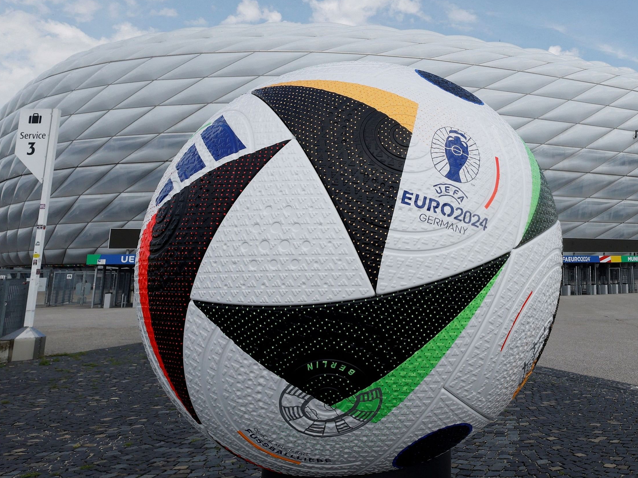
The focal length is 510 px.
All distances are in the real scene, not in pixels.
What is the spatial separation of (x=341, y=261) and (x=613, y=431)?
3731 millimetres

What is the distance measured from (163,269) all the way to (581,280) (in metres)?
37.1

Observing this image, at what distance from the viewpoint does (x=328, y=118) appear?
1.91m

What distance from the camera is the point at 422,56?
125ft

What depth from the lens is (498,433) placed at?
13.7 ft

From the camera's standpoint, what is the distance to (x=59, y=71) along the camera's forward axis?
4518cm

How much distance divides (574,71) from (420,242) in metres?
46.2

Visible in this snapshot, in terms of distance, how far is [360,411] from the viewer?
1716mm

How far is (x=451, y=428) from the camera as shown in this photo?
1.89m

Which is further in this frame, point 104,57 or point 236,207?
point 104,57

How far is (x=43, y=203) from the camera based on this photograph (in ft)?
34.5

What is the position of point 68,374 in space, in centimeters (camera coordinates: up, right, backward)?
(-193, -349, -769)

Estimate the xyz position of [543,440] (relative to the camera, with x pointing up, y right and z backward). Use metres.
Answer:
(-1.66, 1.84, -3.91)

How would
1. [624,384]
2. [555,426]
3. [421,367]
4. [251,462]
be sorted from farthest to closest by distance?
[624,384], [555,426], [251,462], [421,367]

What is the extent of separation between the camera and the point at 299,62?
37356 millimetres

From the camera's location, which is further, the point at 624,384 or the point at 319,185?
the point at 624,384

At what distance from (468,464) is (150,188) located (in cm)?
3663

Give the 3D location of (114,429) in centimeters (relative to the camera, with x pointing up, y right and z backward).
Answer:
(-173, -182, -485)

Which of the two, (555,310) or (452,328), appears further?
(555,310)

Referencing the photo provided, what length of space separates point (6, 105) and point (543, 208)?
57.8 meters

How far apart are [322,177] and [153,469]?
9.70 feet

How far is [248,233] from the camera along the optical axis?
5.77 ft

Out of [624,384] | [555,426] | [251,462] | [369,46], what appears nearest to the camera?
[251,462]
